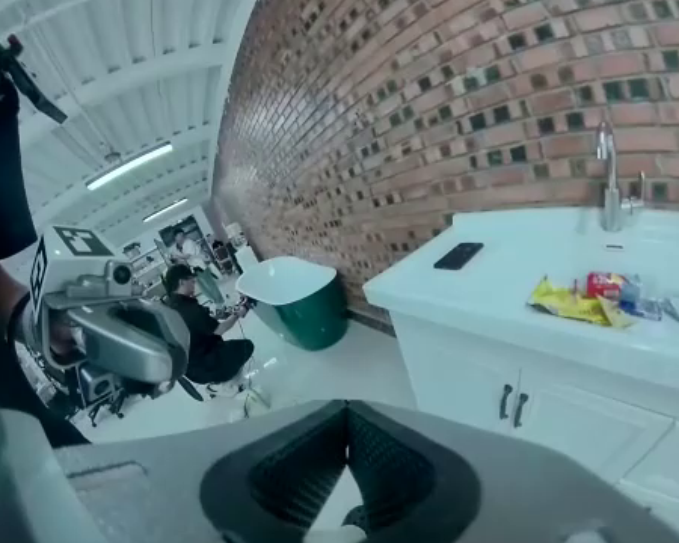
From the viewpoint, pixel (x=501, y=196) is farther than pixel (x=524, y=254) by approximately 14.1 cm.
Of pixel (x=323, y=207) and pixel (x=211, y=128), nearest the camera position is pixel (x=323, y=207).
In this image, the depth of pixel (x=518, y=169) is roughly 53.0 cm.
